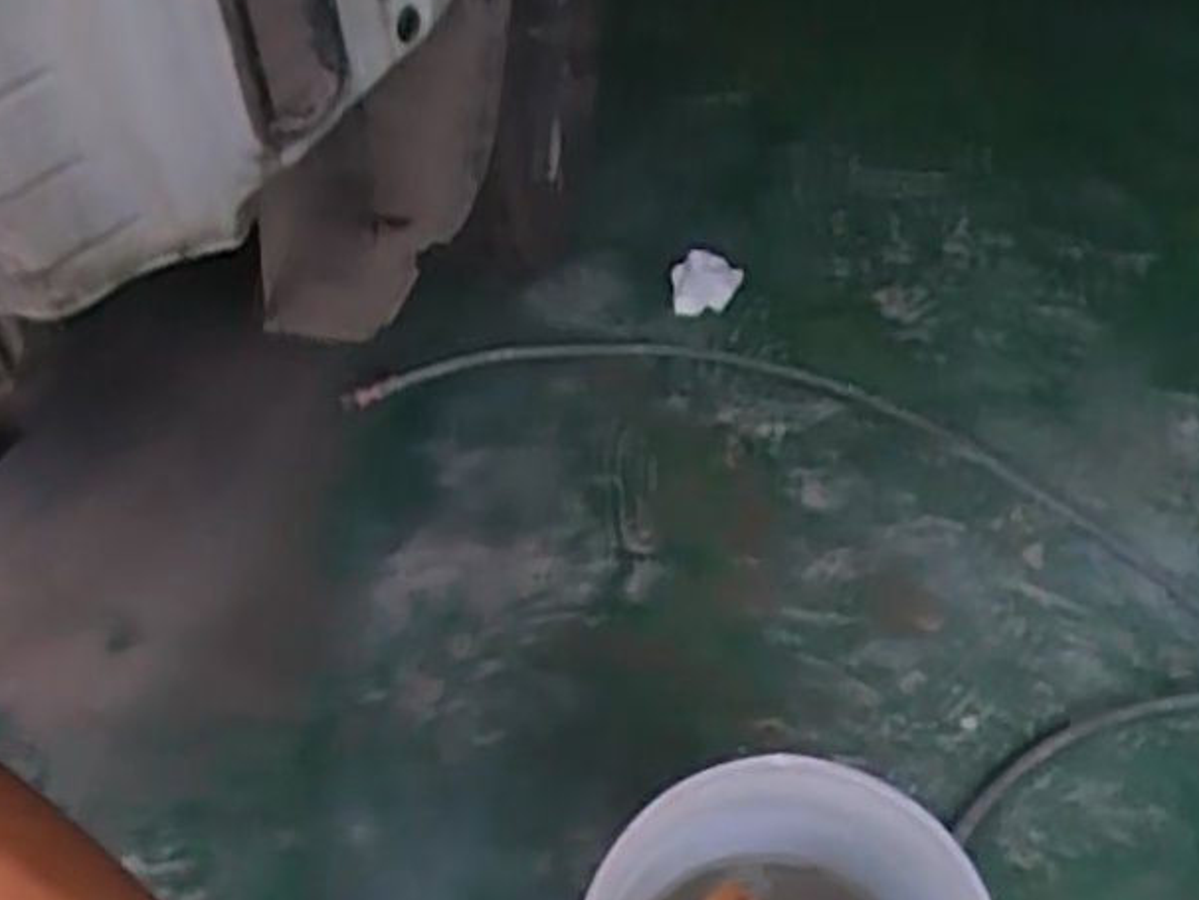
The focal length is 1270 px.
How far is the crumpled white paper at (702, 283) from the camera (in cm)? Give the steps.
Endpoints: (669, 278), (743, 278)
Real size ≈ 10.9 cm
Size in pixels = 743 - 669 = 74 px
Depth = focal length · real size / size in pixels = 1270 · 10.9 / 74 = 187.1 cm
